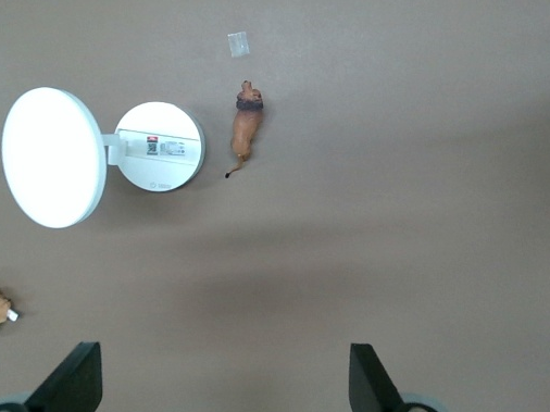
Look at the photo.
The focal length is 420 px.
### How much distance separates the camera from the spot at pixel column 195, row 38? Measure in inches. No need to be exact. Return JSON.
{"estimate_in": 22}

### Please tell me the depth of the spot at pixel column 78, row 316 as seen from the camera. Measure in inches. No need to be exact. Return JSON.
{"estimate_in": 24}

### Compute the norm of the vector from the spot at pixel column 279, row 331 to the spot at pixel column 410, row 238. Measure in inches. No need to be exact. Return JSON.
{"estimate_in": 9}

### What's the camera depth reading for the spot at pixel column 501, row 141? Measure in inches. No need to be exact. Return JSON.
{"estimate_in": 23}

